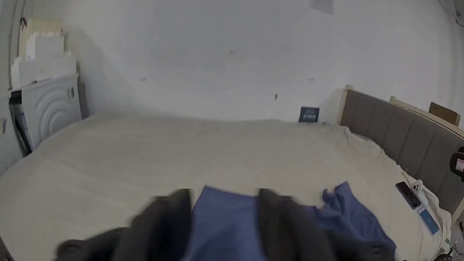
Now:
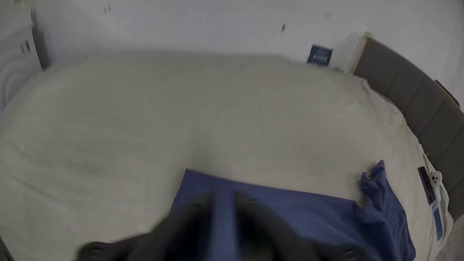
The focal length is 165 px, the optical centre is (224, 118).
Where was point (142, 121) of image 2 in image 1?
[178, 160]
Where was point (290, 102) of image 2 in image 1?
[275, 151]
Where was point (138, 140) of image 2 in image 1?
[177, 169]
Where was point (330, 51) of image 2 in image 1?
[318, 109]
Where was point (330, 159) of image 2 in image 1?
[298, 182]
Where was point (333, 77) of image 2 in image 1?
[318, 129]
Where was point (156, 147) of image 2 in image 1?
[188, 173]
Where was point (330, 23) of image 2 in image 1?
[314, 86]
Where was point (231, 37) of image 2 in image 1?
[236, 107]
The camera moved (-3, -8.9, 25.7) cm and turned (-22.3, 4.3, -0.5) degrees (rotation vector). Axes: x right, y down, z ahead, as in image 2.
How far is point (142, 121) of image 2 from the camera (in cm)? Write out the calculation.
In image 1: (178, 160)
Lens distortion: too large to triangulate
Depth ≈ 36.5 cm
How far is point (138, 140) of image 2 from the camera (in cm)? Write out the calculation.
In image 1: (177, 169)
Lens distortion: too large to triangulate
Depth ≈ 32.0 cm
